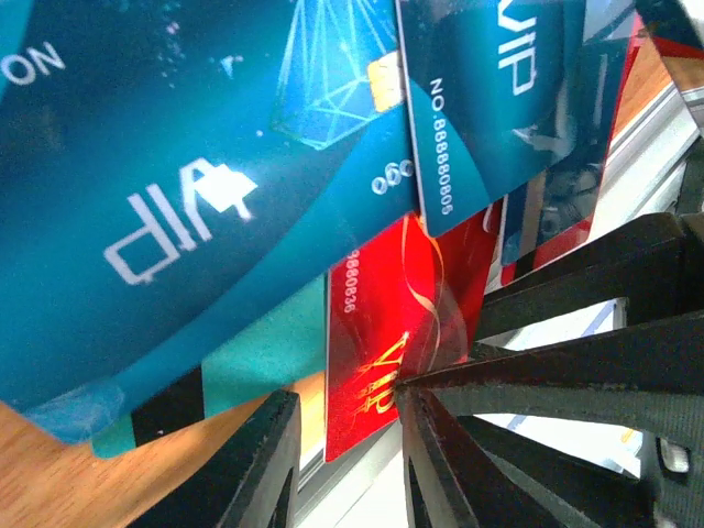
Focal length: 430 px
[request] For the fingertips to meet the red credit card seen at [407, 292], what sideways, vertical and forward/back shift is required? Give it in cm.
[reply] 1.3 centimetres to the right / 1.9 centimetres up / 2.1 centimetres forward
